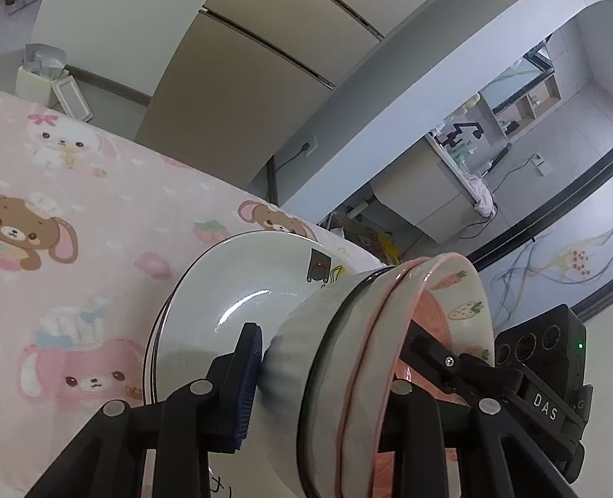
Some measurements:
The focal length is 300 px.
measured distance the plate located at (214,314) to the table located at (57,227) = 0.119 m
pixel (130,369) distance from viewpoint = 0.134 m
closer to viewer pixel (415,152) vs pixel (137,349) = pixel (137,349)
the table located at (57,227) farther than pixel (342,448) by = 0.071 m
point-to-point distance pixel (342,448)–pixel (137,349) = 0.130 m
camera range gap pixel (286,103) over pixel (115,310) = 0.790 m
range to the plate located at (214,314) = 0.155 m
